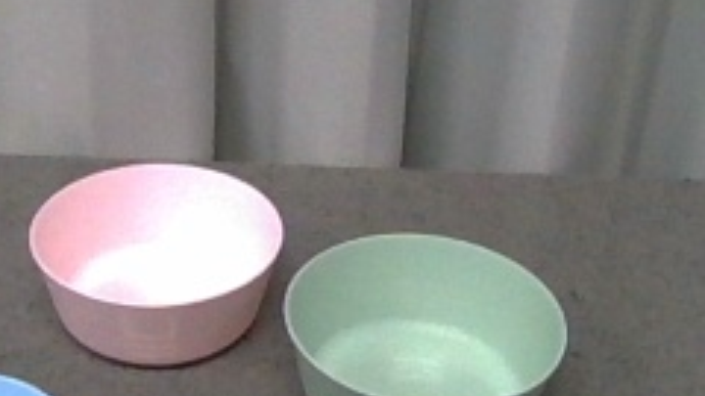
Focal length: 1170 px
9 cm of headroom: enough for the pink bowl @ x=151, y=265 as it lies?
yes

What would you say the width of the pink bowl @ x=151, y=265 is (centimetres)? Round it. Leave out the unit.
11

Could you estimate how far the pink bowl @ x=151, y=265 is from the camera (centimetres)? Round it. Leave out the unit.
60

